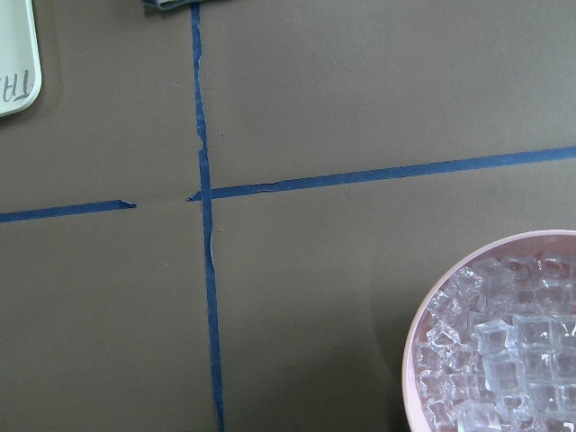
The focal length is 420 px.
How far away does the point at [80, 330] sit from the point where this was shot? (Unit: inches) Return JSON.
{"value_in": 16.6}
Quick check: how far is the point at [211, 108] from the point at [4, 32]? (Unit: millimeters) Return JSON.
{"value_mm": 266}
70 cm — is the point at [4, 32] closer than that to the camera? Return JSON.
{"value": true}
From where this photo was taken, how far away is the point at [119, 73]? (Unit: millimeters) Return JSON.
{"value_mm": 441}
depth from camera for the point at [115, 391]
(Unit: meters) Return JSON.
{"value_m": 0.411}
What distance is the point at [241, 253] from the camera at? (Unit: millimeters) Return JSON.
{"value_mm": 404}
